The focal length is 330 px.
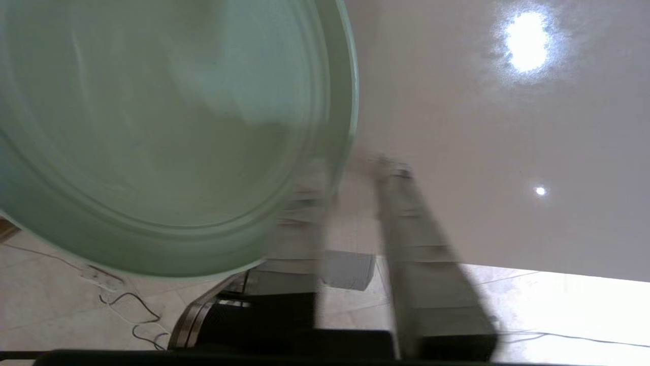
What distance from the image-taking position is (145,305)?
1.598 m

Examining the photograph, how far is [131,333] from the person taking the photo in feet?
5.604

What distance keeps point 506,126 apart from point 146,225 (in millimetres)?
201

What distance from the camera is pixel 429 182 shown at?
0.172m

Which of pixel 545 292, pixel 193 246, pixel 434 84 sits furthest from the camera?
pixel 545 292

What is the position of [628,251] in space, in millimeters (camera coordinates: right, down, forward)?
(169, 38, 183)

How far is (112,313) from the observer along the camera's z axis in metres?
1.654

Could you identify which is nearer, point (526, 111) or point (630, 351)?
point (526, 111)

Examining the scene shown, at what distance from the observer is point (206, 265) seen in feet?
0.598

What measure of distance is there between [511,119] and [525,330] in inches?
68.26

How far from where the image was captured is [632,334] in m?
1.477

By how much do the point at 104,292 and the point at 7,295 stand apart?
0.562 meters

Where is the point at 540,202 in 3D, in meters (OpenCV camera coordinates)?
(0.113, 0.010, 0.173)

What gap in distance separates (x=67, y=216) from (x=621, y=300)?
6.268 feet

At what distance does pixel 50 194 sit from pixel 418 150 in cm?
19.8

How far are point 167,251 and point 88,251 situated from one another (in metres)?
0.038

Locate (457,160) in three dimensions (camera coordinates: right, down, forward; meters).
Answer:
(0.066, -0.012, 0.166)

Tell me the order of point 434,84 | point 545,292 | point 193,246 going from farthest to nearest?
point 545,292 > point 193,246 > point 434,84

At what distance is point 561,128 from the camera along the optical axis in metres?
0.155

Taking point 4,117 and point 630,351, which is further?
point 630,351

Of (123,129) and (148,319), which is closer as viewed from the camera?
(123,129)

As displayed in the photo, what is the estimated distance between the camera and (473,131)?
158mm

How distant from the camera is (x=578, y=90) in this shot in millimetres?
146
